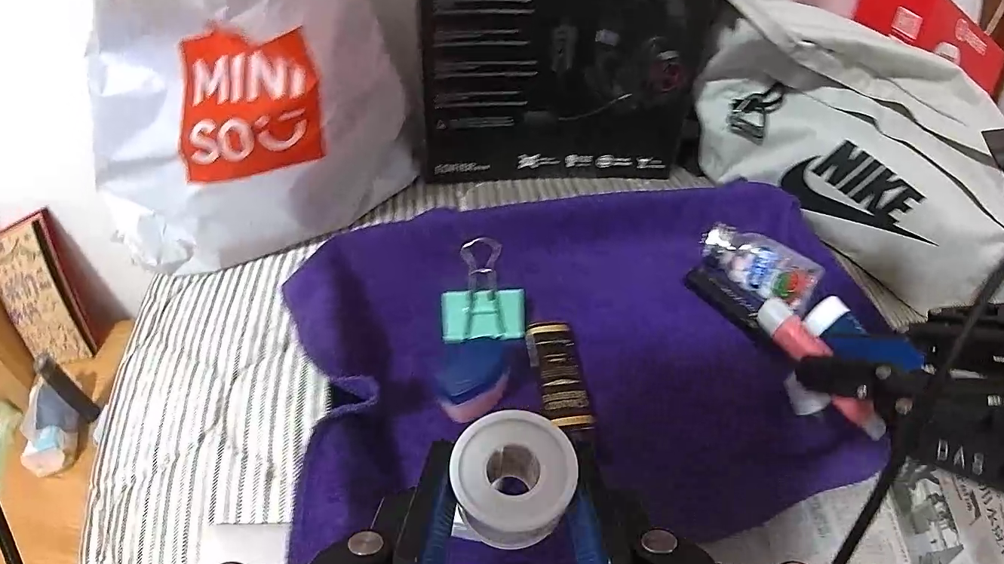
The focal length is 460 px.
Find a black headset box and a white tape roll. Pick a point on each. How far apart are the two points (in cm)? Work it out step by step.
Black headset box: at (564, 6), depth ≈ 24.5 cm
White tape roll: at (514, 468), depth ≈ 10.8 cm
Difference in the image plane ≈ 25.0 cm
Depth difference = 24.5 - 10.8 = 13.7 cm
Straight-line distance = √(difference in the image plane² + depth difference²) = √(25.0² + 13.7²) = 28.5 cm
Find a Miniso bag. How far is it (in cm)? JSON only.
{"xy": [246, 94], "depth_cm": 18.3}
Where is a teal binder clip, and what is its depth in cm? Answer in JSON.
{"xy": [477, 312], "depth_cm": 24.6}
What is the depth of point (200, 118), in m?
0.188
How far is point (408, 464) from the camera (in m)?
0.206
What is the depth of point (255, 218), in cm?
25.3
